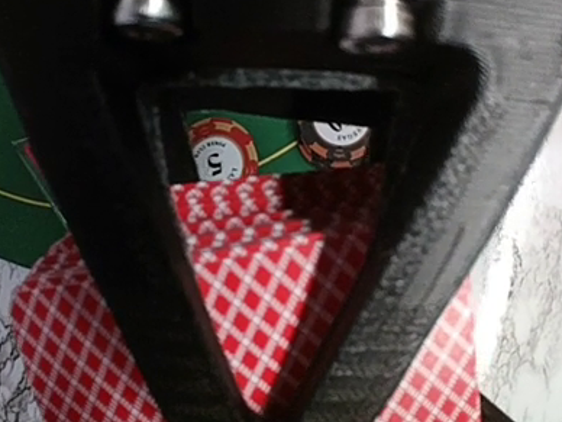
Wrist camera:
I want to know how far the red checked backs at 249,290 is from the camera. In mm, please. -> approx. 60 mm
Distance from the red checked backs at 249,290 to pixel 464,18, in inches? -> approx. 1.6 in
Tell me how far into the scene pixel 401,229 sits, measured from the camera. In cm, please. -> approx. 4.8 cm
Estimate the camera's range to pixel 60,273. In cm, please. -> approx. 6.3 cm
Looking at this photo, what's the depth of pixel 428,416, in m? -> approx. 0.064 m
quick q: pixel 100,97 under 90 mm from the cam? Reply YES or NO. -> YES
